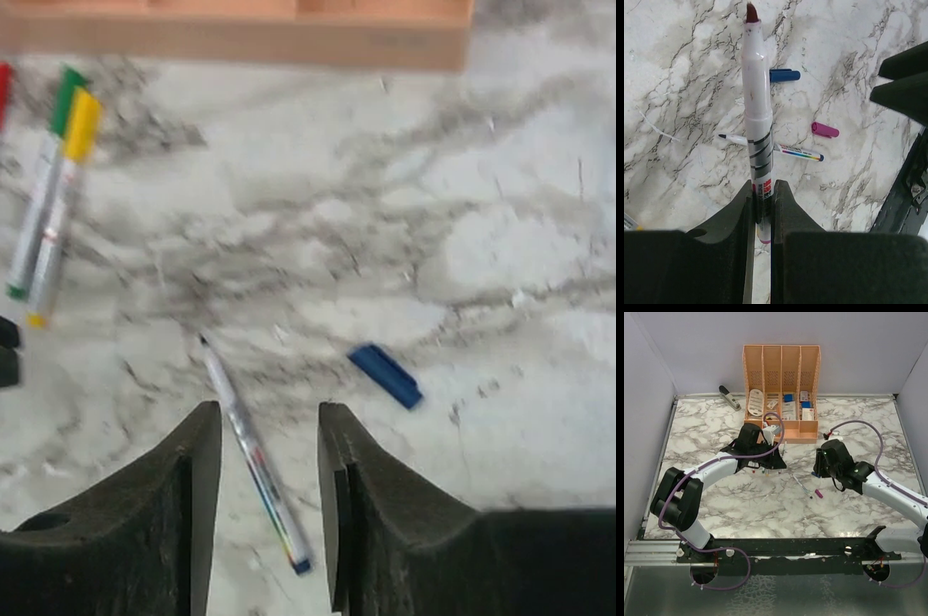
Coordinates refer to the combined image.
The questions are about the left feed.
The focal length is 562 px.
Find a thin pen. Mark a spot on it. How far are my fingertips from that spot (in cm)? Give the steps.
Where the fingertips would meet: pixel (270, 412), depth ≈ 14.9 cm
Thin pen: pixel (254, 455), depth ≈ 29.0 cm
Ahead = object depth - fingertip depth = 29.0 - 14.9 = 14.1 cm
Right of the fingertips ≈ -1.5 cm
Down from the fingertips ≈ 4.0 cm
Straight-line distance = sqrt(ahead^2 + right^2 + down^2) = sqrt(14.1^2 + (-1.5)^2 + 4.0^2) = 14.7 cm
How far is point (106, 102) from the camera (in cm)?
33.1
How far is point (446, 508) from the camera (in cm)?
7.9
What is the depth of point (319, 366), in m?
0.295
